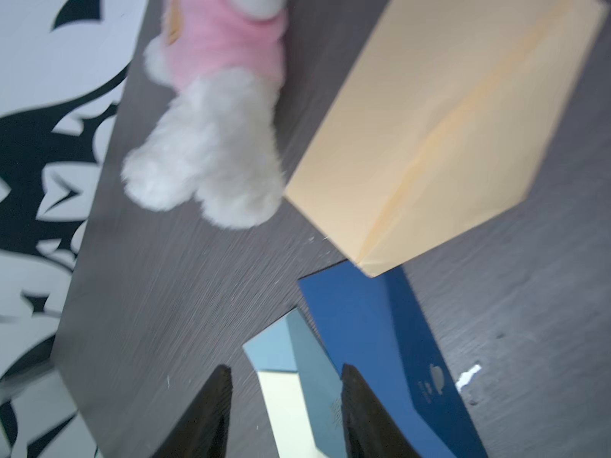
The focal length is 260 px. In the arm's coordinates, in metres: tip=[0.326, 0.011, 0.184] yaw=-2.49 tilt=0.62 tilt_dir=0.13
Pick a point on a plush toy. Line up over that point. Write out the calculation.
Plush toy: pixel (208, 156)
Going straight down, the gripper lands at: (387, 263)
Offset right in the image ≈ -0.114 m
Offset up in the image ≈ 0.085 m
Image right, in the arm's axes = (cos(yaw), sin(yaw)) = (cos(-2.49), sin(-2.49)) = (-0.795, -0.606)
Image up, in the arm's axes = (-sin(yaw), cos(yaw)) = (0.606, -0.795)
Move = offset right · image right + offset up · image up = -0.114 · (-0.795, -0.606) + 0.085 · (0.606, -0.795) = (0.142, 0.002) m
New position = tip + move = (0.326, 0.011) + (0.142, 0.002) = (0.468, 0.013) m
Distance to move = √(0.142² + 0.002²) = 0.142 m
Lined up before moving (within 0.02 m)? 0.142 ≥ 0.02, so no
